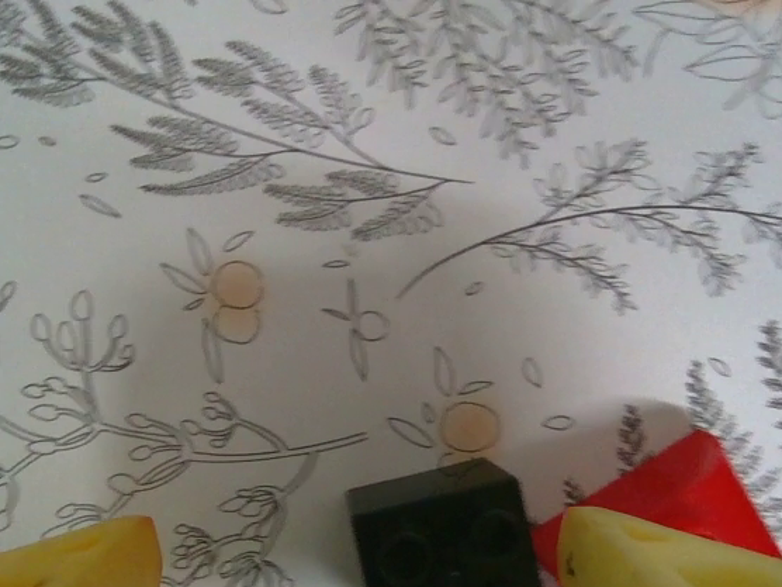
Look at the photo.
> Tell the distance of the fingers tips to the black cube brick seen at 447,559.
The separation between the fingertips and the black cube brick seen at 447,559 measures 1.7 centimeters.
